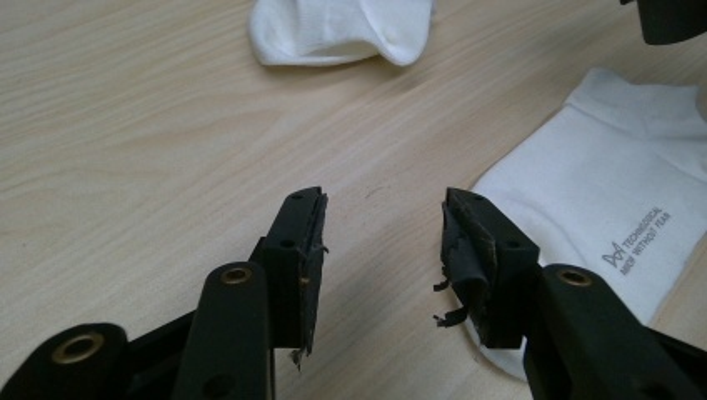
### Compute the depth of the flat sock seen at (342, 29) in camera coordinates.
17.5 cm

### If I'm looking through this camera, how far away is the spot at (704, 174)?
17.7 cm

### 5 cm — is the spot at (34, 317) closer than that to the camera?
no

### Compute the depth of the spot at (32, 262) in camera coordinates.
12.4 cm

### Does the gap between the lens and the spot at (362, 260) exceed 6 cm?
yes

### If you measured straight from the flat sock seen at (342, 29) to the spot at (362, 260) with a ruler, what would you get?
11.3 cm

